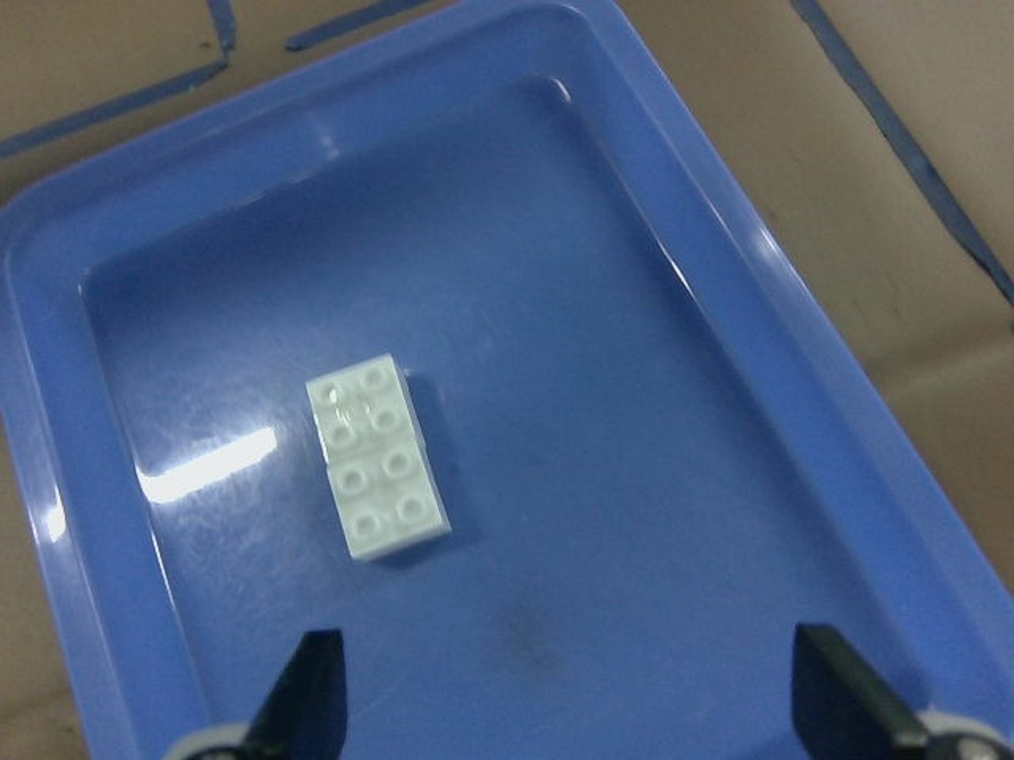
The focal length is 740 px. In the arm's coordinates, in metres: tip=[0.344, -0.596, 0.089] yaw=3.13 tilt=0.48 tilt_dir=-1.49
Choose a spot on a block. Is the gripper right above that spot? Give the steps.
Block: at (385, 491)
Where the gripper would land: (562, 652)
Offset right in the picture ≈ -0.058 m
Offset up in the picture ≈ 0.050 m
Picture right, in the arm's axes = (cos(yaw), sin(yaw)) = (cos(3.13), sin(3.13)) = (-1.000, 0.012)
Picture up, in the arm's axes = (-sin(yaw), cos(yaw)) = (-0.012, -1.000)
Move = offset right × picture right + offset up × picture up = -0.058 × (-1.000, 0.012) + 0.050 × (-0.012, -1.000) = (0.057, -0.051) m
Target = tip + move = (0.344, -0.596) + (0.057, -0.051) = (0.401, -0.647) m
Length of the move = √(0.057² + (-0.051)²) = 0.076 m
Lined up (within 0.02 m)? 0.076 ≥ 0.02, so no
